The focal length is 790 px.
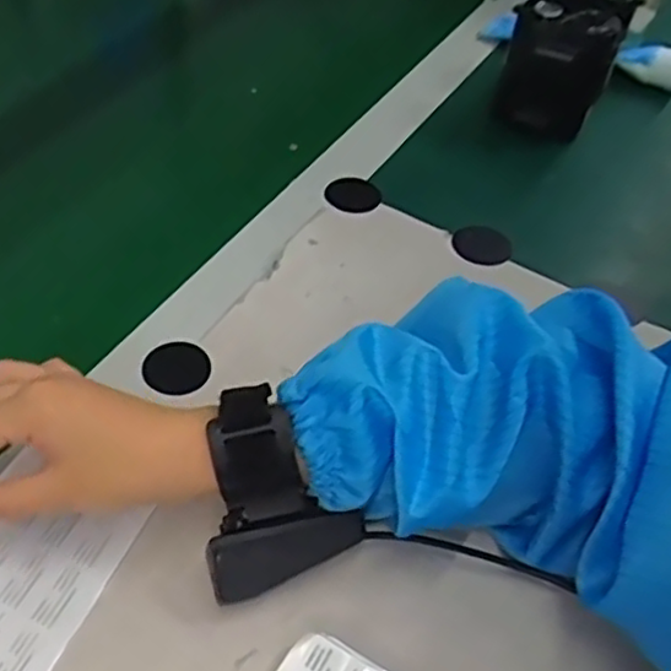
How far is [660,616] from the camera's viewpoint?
306mm

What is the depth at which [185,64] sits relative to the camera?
1249 mm

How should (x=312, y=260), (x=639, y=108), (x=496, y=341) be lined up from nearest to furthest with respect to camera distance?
(x=496, y=341), (x=312, y=260), (x=639, y=108)

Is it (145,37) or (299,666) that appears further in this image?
(145,37)

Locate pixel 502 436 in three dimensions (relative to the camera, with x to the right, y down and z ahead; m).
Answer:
(0.070, 0.043, 0.345)

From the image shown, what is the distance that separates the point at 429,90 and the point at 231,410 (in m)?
0.400

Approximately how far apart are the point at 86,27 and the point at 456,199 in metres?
0.768

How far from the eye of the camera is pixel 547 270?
1.698 feet

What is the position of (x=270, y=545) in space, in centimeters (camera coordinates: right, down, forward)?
(-2.8, 9.1, 33.9)

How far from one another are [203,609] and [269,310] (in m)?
0.185

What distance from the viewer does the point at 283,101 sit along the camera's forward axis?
51.83 inches

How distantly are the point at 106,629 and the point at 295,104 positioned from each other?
1093mm

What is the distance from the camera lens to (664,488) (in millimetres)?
306

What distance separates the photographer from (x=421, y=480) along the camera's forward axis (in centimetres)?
33.5

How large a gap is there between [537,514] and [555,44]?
34.6cm

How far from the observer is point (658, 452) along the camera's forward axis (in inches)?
12.48

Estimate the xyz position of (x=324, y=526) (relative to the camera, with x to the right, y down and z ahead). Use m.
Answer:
(-0.005, 0.084, 0.345)

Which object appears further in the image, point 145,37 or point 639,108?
point 145,37

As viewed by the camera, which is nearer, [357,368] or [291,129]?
[357,368]

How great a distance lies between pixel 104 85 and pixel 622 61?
800mm

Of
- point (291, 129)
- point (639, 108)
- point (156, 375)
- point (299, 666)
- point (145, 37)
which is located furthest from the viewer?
point (291, 129)

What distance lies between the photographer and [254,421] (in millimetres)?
326

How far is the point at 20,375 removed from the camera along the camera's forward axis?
349 mm
